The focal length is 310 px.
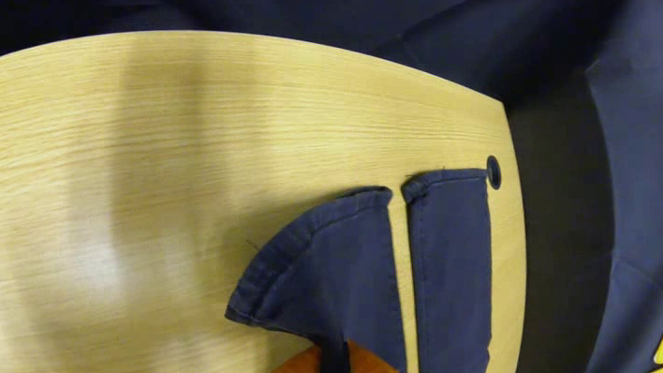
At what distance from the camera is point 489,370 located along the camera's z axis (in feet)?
1.189

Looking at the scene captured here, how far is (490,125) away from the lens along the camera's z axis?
457mm

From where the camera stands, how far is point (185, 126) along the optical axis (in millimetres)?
176

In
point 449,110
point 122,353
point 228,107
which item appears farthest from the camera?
point 449,110

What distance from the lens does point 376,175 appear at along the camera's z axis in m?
0.268

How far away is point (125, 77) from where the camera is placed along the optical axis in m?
0.153

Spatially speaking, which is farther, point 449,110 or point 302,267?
point 449,110

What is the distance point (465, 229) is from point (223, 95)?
1.002ft

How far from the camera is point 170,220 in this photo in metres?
0.161

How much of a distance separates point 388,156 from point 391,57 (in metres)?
0.491

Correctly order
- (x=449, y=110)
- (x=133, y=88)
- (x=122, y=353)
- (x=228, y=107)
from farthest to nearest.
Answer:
1. (x=449, y=110)
2. (x=228, y=107)
3. (x=133, y=88)
4. (x=122, y=353)

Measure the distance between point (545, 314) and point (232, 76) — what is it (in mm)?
664

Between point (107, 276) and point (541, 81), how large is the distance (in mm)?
672

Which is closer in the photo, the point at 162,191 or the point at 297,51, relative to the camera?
the point at 162,191

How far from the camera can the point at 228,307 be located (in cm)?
16.0

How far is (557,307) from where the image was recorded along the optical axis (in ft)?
1.358

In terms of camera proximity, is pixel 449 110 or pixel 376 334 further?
pixel 449 110

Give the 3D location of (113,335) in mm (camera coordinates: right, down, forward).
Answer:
(-133, 93, 122)

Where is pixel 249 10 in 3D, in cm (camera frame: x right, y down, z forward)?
(-18.8, -46.9, 56.3)

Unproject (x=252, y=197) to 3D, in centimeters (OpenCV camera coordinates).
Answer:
(-5.3, 0.7, 19.6)

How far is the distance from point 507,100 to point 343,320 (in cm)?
56.6

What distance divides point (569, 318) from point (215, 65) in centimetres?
68.4

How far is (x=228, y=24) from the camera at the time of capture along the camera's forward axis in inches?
23.13
